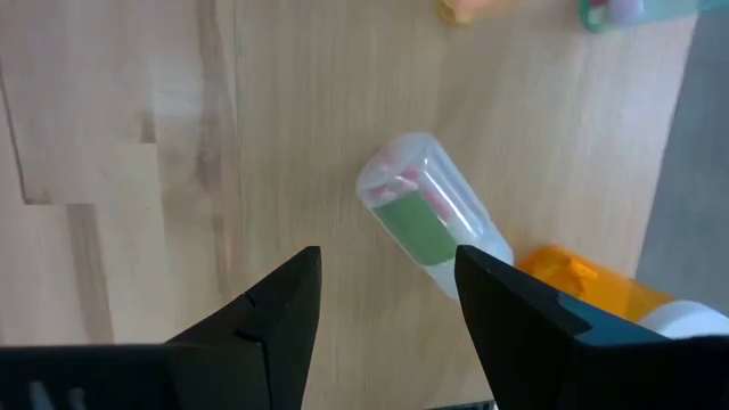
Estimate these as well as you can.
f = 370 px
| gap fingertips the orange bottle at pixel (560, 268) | 10.1 cm |
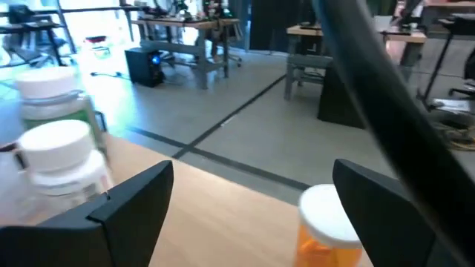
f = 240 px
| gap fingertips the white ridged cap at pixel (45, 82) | 22.2 cm |
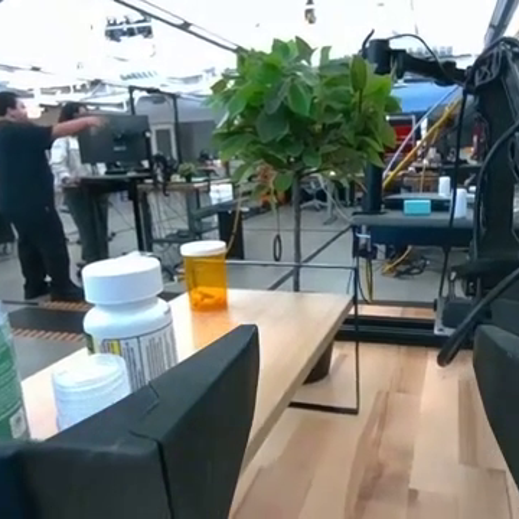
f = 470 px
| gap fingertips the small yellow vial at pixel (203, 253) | 38.1 cm |
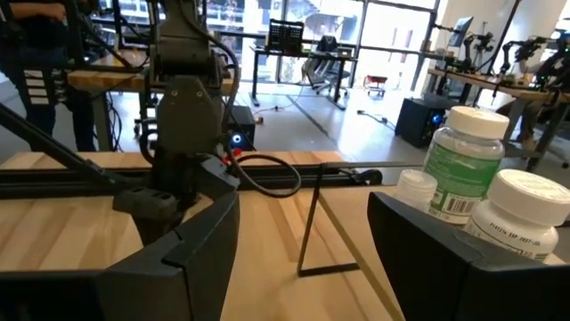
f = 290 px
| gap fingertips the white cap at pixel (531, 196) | 16.5 cm |
